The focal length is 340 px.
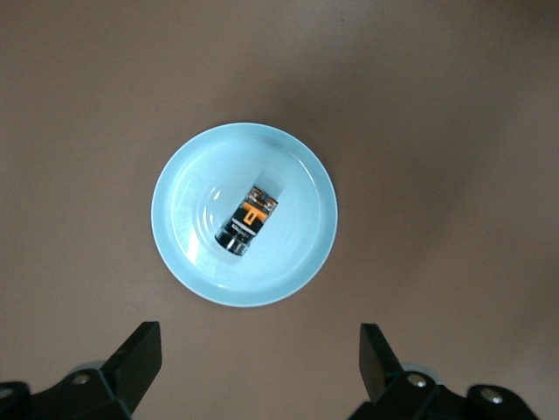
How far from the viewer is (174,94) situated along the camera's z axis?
0.333 meters

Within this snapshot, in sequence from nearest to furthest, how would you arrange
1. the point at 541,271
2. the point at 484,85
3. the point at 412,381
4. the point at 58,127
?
the point at 412,381 < the point at 58,127 < the point at 484,85 < the point at 541,271

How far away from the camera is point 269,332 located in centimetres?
37.6

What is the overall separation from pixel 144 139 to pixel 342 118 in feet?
0.663

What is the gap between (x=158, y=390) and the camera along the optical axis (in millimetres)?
374

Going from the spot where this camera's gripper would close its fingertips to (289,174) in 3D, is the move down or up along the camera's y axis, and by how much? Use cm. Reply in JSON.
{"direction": "up", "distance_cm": 10.2}

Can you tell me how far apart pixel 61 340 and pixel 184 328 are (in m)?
0.129

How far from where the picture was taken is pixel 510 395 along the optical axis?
0.095 meters

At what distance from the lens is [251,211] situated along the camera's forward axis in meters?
0.321

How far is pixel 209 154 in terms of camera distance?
1.110ft

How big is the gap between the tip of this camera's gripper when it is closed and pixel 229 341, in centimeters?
22.9

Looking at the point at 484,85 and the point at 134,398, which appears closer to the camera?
the point at 134,398

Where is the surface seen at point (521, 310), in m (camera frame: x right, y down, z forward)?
(0.285, 0.115, 0.401)

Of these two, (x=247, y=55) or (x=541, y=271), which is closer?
(x=247, y=55)

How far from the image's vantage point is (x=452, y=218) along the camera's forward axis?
0.377 metres

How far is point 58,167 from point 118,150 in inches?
2.38

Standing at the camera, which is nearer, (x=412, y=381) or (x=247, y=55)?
(x=412, y=381)

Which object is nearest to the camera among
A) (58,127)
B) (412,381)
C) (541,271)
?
(412,381)

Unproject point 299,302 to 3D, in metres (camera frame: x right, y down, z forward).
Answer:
(0.019, 0.098, 0.375)

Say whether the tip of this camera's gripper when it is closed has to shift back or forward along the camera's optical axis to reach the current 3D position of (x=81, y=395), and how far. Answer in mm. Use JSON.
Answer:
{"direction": "back", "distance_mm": 65}

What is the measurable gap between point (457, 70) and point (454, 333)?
0.296m

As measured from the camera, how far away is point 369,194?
1.197 feet

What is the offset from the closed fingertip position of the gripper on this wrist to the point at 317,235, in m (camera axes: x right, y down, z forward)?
(0.048, -0.039, 0.195)

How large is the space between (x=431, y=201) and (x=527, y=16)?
21.5 cm

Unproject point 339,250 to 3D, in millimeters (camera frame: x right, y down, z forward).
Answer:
(62, 40, 370)

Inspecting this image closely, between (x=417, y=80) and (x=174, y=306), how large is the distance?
35.1cm

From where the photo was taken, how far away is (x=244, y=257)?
0.358 m
